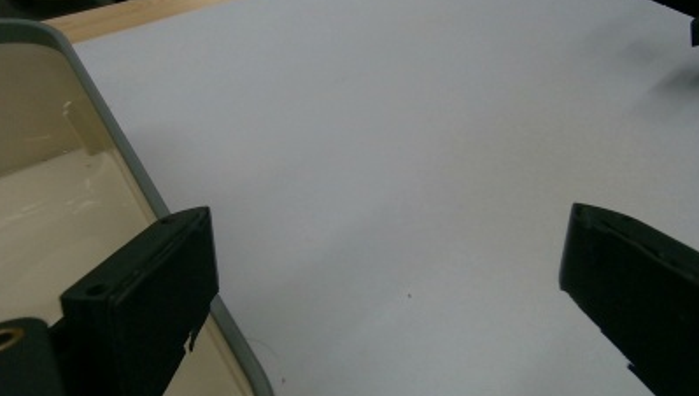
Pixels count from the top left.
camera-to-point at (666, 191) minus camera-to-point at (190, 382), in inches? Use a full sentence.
The point at (666, 191) is more remote from the camera than the point at (190, 382) by 3.9 in.
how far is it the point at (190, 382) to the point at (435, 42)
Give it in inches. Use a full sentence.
The distance separating the point at (190, 382) and the point at (435, 42) is roughly 14.0 in.
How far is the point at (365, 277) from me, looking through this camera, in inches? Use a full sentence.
The estimated depth of the point at (365, 277) from the camera is 8.8 in.
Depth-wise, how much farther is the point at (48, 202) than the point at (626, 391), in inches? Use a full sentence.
Relative to the camera, the point at (48, 202) is deeper than the point at (626, 391) by 1.6 in.
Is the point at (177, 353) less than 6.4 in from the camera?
Yes.
